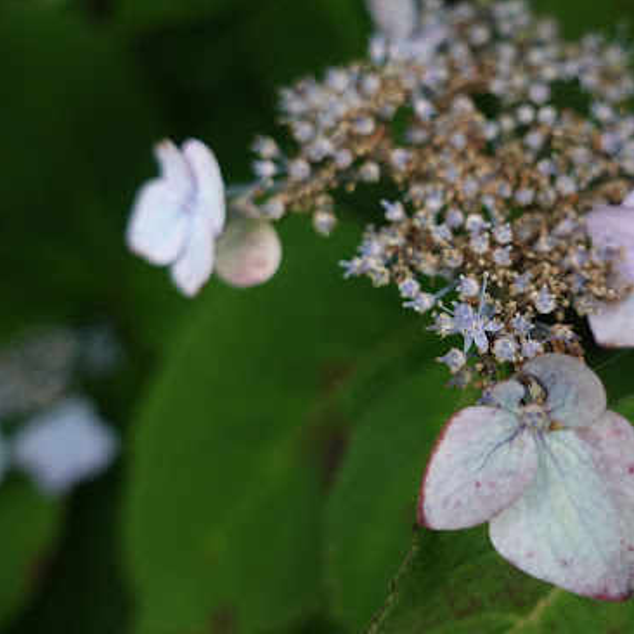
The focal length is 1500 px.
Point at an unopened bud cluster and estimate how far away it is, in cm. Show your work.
Pixel: (472, 170)
Edges: (329, 70), (624, 288)
Size in the image = sqrt((624 - 329)^2 + (288 - 70)^2) = 367 px
Actual size: about 4.9 cm
Distance = focal length * actual size / size in the image = 1500 * 4.9 / 367 = 20.0 cm
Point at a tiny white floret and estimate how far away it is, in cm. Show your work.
Pixel: (181, 213)
Edges: (175, 284), (186, 141)
Size in the image = sqrt((186 - 175)^2 + (284 - 141)^2) = 143 px
Actual size: about 2.0 cm
Distance = focal length * actual size / size in the image = 1500 * 2.0 / 143 = 21.0 cm
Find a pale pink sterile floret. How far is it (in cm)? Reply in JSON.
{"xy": [546, 480], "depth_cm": 17.5}
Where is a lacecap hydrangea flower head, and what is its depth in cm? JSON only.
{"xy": [492, 253], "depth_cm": 18.0}
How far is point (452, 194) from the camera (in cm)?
19.1
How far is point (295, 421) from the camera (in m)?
0.282
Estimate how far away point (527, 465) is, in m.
0.174
